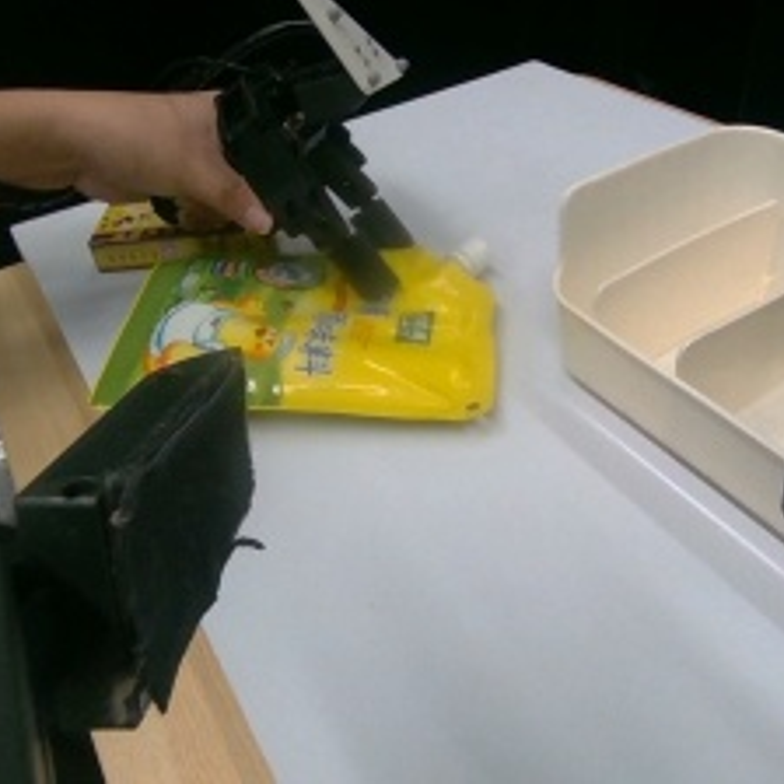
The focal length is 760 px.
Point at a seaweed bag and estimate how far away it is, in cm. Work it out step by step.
Location: (348, 355)
Endpoints: (124, 332), (491, 332)
Size in pixels = 491 - 124 = 367 px
True size ≈ 19.8 cm
Distance from the camera = focal length · true size / size in pixels = 760 · 19.8 / 367 = 41.0 cm
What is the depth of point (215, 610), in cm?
29.9
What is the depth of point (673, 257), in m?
0.362
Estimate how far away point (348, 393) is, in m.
0.363
